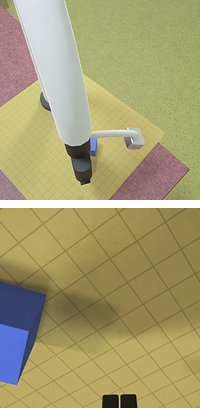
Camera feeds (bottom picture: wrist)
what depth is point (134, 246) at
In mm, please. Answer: The depth is 139 millimetres.
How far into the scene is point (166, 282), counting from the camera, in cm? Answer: Roughly 14.9 centimetres from the viewpoint.
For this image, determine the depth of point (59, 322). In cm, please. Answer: Maybe 16.7 centimetres.
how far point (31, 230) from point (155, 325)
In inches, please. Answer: roughly 3.6 inches
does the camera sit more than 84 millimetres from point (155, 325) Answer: yes
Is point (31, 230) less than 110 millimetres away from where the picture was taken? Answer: no
